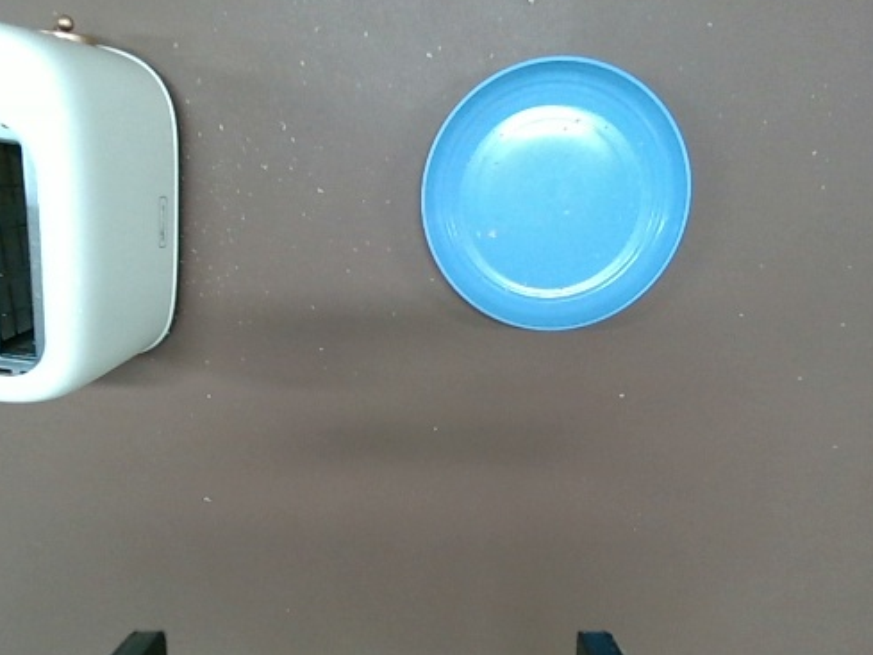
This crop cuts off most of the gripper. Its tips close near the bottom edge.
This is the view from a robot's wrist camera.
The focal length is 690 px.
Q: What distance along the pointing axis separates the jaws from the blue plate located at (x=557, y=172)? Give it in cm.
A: ~37.7 centimeters
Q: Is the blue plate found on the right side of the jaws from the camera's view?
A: Yes
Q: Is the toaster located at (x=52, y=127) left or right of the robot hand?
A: Left
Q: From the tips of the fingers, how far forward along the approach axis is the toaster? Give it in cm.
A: ~23.4 centimeters
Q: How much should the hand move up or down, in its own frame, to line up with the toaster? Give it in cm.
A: Up by 18.5 centimeters
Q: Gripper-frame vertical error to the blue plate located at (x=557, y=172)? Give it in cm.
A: Up by 19.1 centimeters
